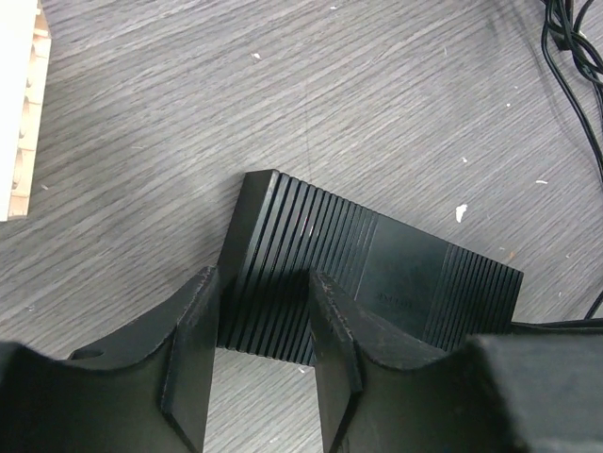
quick q: the point at (560, 132) farther from cam than the point at (303, 398)? Yes or no?
Yes
farther from camera: the point at (332, 403) than the point at (370, 243)? Yes or no?
No
Give the depth of the point at (151, 92) relative to the camera. Measure in mm.
149 mm
